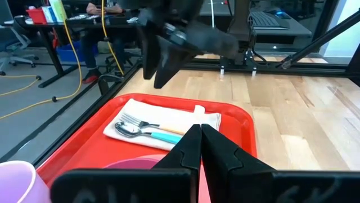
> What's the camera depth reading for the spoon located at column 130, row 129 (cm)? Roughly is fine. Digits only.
38
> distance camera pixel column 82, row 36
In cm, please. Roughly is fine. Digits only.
222
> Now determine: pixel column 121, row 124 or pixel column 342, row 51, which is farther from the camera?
pixel column 342, row 51
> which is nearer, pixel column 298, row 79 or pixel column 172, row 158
pixel column 172, row 158
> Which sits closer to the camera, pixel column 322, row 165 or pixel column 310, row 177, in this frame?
pixel column 310, row 177
